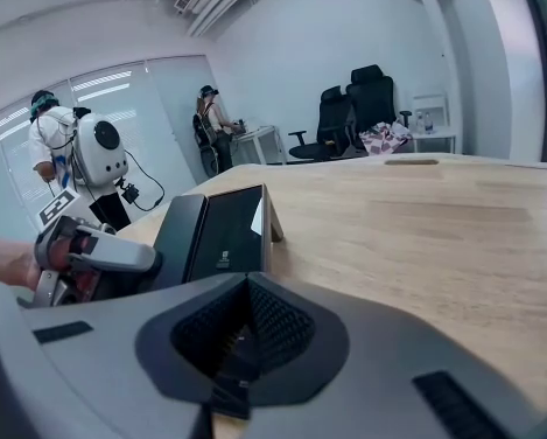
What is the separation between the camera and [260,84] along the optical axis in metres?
2.172

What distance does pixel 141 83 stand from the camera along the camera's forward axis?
1.597 metres

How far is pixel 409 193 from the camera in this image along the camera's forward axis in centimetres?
25.3

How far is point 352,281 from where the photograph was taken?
17.4cm

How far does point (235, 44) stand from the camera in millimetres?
1933

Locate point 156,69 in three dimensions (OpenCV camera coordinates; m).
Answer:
(-1.680, -2.168, 1.670)

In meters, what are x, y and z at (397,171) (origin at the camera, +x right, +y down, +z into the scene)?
(0.252, -0.088, 0.318)

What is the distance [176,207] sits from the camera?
19.4 cm

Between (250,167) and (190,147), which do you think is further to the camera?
(190,147)

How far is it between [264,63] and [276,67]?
236 mm

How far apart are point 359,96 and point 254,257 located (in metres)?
2.157

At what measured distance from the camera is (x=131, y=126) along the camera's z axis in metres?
1.696

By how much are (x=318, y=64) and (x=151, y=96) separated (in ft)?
7.693

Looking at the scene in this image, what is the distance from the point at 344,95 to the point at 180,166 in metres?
2.419

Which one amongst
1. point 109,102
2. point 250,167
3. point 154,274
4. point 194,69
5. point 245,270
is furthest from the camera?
point 194,69

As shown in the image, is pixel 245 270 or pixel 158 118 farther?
pixel 158 118

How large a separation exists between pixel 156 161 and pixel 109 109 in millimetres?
999

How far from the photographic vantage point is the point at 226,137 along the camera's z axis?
86.30 inches

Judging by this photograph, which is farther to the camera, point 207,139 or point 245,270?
point 207,139

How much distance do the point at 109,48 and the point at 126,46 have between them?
0.860 ft

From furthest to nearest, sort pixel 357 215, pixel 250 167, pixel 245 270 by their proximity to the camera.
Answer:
pixel 250 167, pixel 357 215, pixel 245 270

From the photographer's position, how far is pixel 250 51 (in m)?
1.911

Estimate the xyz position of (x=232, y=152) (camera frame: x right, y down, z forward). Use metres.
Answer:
(-0.701, -1.165, 2.869)
